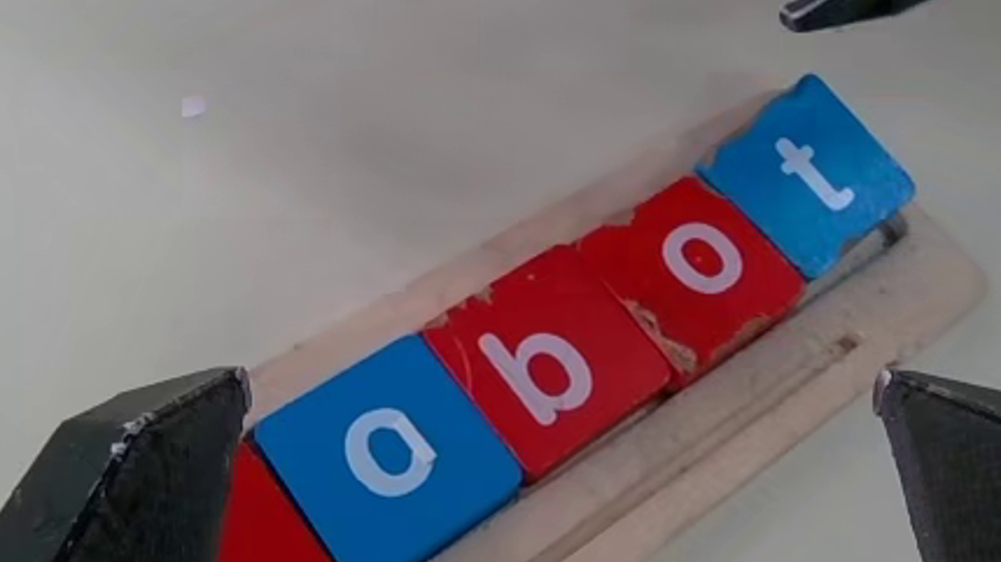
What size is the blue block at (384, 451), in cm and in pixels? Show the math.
Physical size ≈ 3.2 cm
Endpoints: (335, 379), (447, 543)
Size in the image = √((447 - 335)² + (543 - 379)²) = 199 px
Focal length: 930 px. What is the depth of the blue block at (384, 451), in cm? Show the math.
Distance from the camera = focal length × physical size / size in the image = 930 × 3.2 / 199 = 15.0 cm
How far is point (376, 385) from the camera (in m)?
0.15
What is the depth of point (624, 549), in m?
0.15
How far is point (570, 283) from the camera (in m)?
0.16
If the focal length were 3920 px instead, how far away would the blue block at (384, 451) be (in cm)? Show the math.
Distance from the camera = focal length × physical size / size in the image = 3920 × 3.2 / 199 = 63.0 cm
